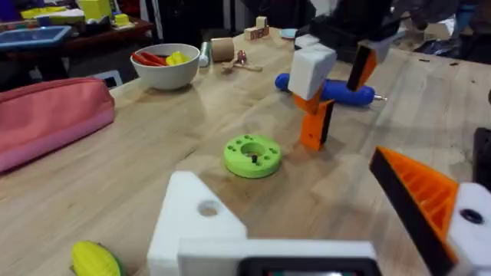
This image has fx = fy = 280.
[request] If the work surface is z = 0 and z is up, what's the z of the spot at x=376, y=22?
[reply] 20.8 cm
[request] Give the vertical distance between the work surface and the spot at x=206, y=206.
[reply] 18.5 cm
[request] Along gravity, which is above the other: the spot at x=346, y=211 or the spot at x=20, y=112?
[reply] the spot at x=20, y=112
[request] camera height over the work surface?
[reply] 28.9 cm
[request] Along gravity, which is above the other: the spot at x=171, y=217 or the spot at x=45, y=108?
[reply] the spot at x=171, y=217
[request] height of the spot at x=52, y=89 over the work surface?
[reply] 8.2 cm
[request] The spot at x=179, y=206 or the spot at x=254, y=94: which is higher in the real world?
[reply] the spot at x=179, y=206
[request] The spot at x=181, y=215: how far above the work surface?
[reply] 18.9 cm
